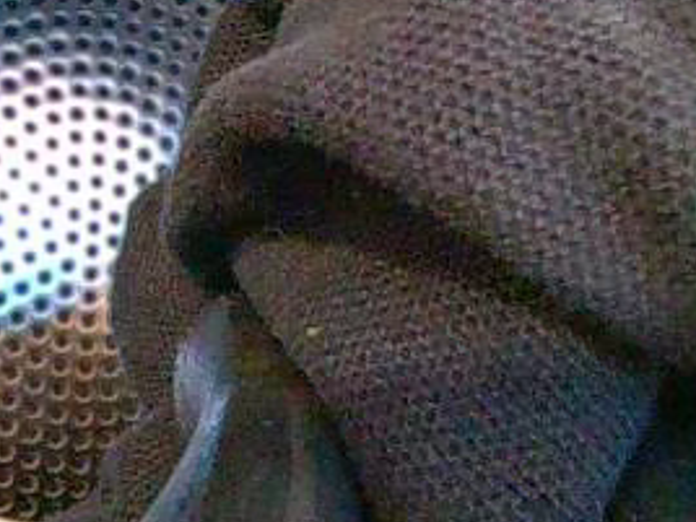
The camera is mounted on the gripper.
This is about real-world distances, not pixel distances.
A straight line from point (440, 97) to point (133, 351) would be 62 millimeters long.
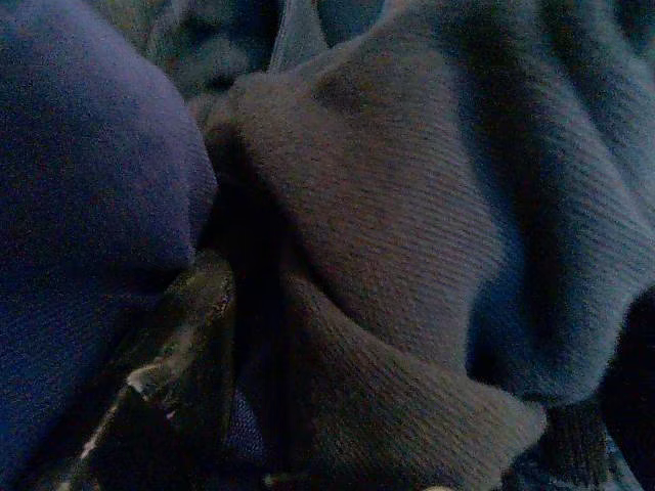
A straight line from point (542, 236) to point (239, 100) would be 56 millimeters long.
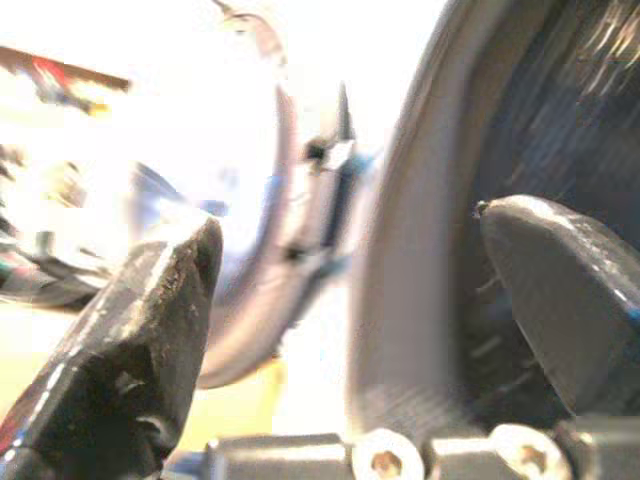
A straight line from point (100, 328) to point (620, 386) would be 80 millimeters long.
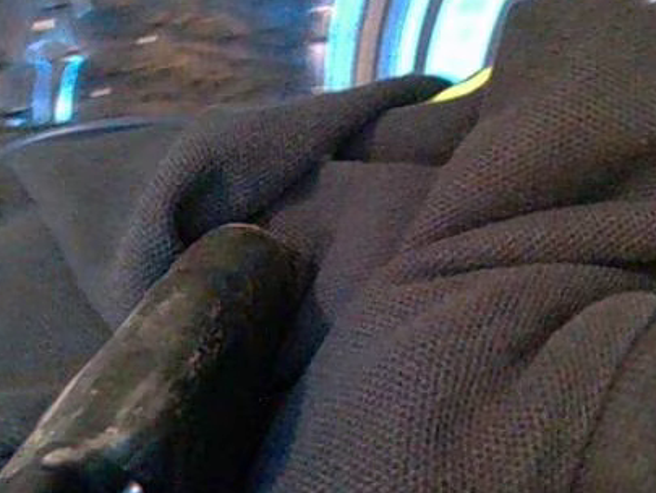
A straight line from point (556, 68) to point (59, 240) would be 76 millimeters long.
